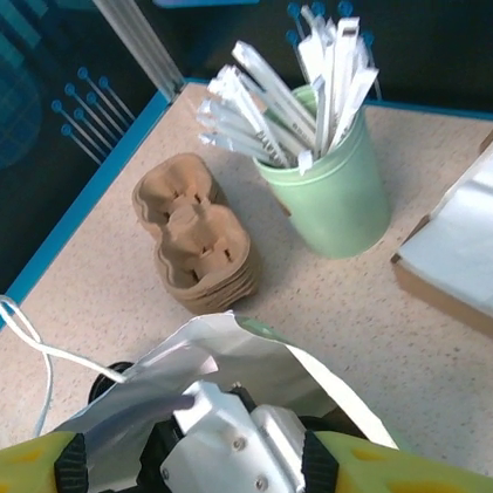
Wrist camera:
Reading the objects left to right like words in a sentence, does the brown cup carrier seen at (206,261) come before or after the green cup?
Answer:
before
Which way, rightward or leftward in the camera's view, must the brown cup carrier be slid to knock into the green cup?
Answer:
rightward
